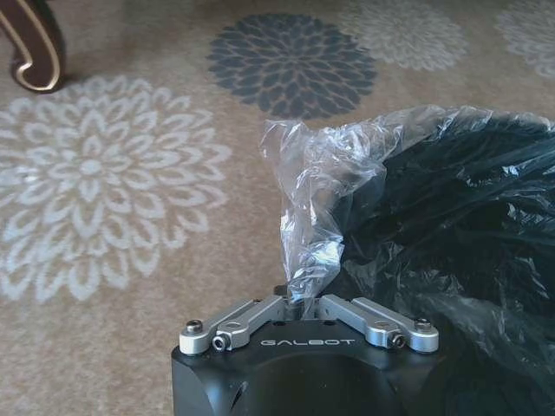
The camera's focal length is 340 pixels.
As for pixel column 246, row 136 and pixel column 388, row 78, the farther away is pixel column 388, row 78.
Measured point to point, pixel column 388, row 78 and pixel column 246, row 136 are 37.1 cm apart.
The straight-line distance between pixel column 267, row 81 and pixel column 224, row 210 is 32.8 cm.
Seen from the camera, pixel column 267, row 81 lies at a depth of 71.5 cm.
Comparing pixel column 323, row 18 with pixel column 224, row 210, the object at greater depth is pixel column 323, row 18.
Relative to the camera, pixel column 109, row 43 sits at a depth of 72.0 cm.
